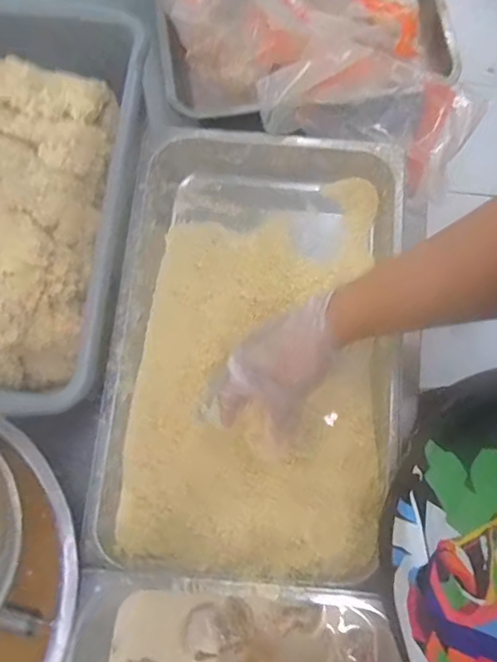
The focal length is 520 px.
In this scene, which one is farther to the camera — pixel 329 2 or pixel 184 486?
pixel 329 2

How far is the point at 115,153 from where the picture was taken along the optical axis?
0.612 m

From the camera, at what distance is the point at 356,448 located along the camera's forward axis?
22.77 inches

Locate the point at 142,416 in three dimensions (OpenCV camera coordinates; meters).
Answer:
(-0.122, 0.101, 0.621)

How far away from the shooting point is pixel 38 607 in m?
0.521

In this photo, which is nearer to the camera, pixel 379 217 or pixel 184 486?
pixel 184 486

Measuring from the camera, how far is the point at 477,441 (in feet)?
1.356

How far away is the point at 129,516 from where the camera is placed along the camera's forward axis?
1.903 ft

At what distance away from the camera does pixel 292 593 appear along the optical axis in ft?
1.518

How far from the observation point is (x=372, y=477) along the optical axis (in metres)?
0.555

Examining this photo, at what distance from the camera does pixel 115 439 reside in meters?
0.569

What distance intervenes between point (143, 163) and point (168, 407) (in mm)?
293

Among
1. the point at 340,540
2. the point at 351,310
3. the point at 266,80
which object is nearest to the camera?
the point at 351,310

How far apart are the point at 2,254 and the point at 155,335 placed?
0.191 meters

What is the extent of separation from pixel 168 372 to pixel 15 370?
16.7 centimetres

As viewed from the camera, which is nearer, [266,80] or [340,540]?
[340,540]

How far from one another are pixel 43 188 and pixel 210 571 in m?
0.428

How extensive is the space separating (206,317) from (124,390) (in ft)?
0.440

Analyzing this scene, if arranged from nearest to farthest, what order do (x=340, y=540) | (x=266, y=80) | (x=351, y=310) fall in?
(x=351, y=310) < (x=340, y=540) < (x=266, y=80)

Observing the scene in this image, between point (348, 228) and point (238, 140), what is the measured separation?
17.6cm

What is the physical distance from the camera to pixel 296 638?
0.518 metres

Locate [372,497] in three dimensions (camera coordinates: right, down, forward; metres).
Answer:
(0.135, 0.180, 0.543)

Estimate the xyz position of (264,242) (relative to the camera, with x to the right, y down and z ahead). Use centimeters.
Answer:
(2.3, -11.3, 67.7)
